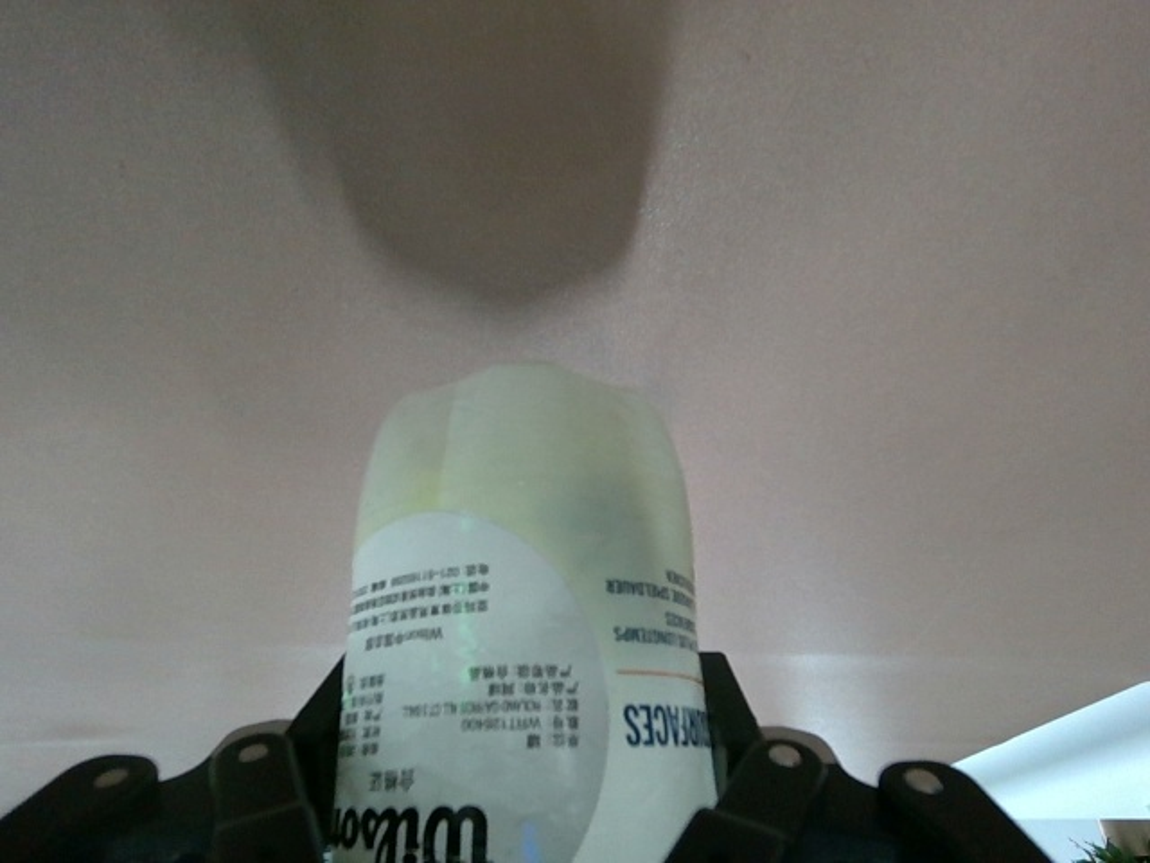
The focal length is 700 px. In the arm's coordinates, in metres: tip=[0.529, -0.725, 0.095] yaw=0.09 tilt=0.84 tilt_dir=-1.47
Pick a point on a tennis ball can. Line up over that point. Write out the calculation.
Tennis ball can: at (521, 630)
Spot straight below the gripper: (540, 384)
Gap right in the picture ≈ 0.002 m
Gap up in the picture ≈ 0.057 m, after correcting for the viewing angle (in raw pixels, the point is below the landing spot)
Picture right, in the arm's axes = (cos(yaw), sin(yaw)) = (cos(0.09), sin(0.09)) = (0.996, 0.090)
Picture up, in the arm's axes = (-sin(yaw), cos(yaw)) = (-0.090, 0.996)
Move = gap right × picture right + gap up × picture up = 0.002 × (0.996, 0.090) + 0.057 × (-0.090, 0.996) = (-0.003, 0.057) m
Goal = tip + move = (0.529, -0.725) + (-0.003, 0.057) = (0.526, -0.668) m
Length of the move = √((-0.003)² + 0.057²) = 0.057 m
Lined up before moving (within 0.02 m)? 0.057 ≥ 0.02, so no
